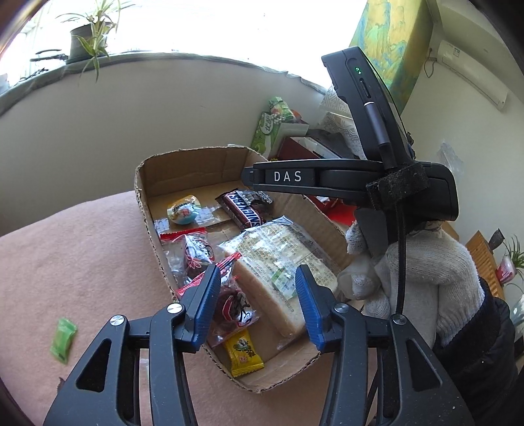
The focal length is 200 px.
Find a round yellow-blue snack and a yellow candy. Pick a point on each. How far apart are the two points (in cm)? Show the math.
Round yellow-blue snack: at (183, 210), depth ≈ 21.9 cm
Yellow candy: at (242, 357), depth ≈ 13.6 cm
Gap across the image ≈ 14.3 cm
Depth gap = 21.9 - 13.6 = 8.3 cm
Straight-line distance = √(gap across the image² + depth gap²) = √(14.3² + 8.3²) = 16.5 cm
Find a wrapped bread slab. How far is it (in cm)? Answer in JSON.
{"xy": [278, 262], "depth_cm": 18.5}
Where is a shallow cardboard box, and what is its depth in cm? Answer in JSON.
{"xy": [183, 170], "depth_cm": 25.9}
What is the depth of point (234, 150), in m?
0.284
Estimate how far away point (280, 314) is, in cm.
15.7
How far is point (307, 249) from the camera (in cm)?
19.7
